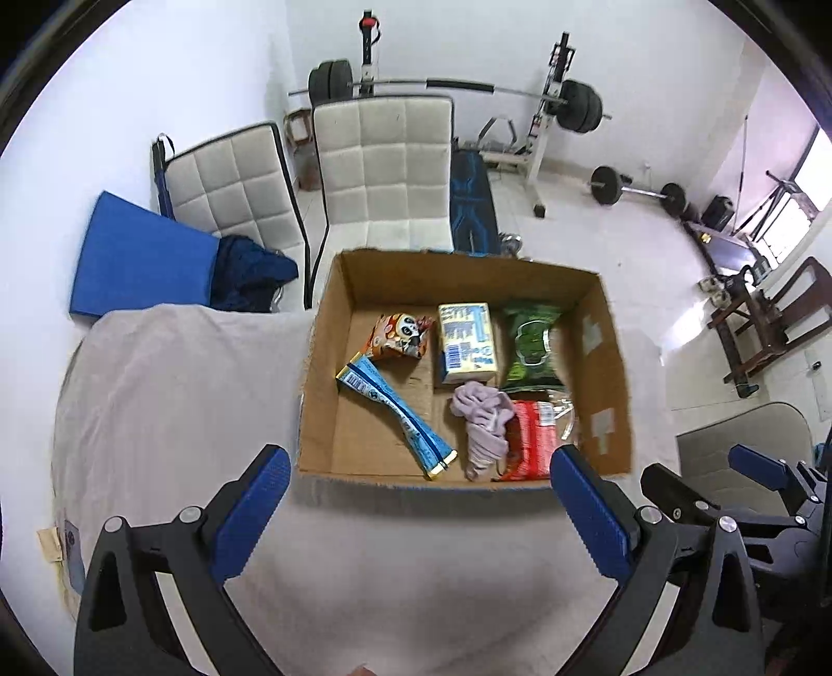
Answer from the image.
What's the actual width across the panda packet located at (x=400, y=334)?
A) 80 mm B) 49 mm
B
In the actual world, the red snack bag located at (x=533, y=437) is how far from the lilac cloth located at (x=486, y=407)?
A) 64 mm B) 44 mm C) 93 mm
A
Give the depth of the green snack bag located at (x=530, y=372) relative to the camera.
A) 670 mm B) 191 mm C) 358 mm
C
